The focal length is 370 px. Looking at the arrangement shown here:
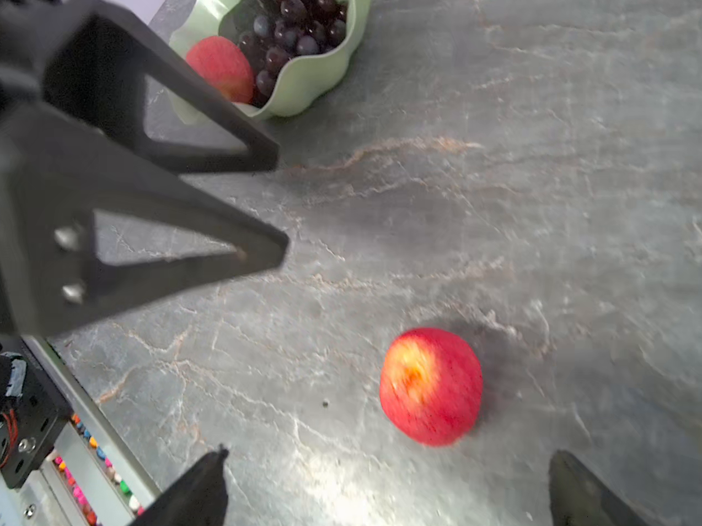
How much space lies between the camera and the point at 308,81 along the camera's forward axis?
29.5 cm

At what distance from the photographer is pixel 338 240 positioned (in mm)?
278

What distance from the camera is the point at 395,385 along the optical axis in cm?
17.2

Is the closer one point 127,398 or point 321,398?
point 321,398

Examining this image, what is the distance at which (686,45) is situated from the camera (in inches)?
8.06

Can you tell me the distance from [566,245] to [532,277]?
0.082 ft

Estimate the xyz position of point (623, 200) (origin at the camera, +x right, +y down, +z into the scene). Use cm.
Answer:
(15.2, -3.3, 19.3)

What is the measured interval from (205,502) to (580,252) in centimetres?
20.1

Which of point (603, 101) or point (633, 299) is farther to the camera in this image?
point (603, 101)

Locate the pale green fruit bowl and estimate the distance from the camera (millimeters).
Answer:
(310, 93), 318 millimeters

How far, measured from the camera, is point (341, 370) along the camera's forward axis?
9.43 inches

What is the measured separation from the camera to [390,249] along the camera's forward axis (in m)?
0.254

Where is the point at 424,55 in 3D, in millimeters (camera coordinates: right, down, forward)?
(63, -162, 305)

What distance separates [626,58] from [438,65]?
0.428 ft

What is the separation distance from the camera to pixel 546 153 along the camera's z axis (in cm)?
22.4

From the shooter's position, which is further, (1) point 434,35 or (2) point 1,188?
(1) point 434,35

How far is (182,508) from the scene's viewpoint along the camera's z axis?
0.257 ft

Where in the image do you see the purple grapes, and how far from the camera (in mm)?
(299, 24), 296 mm

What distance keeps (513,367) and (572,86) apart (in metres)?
0.176
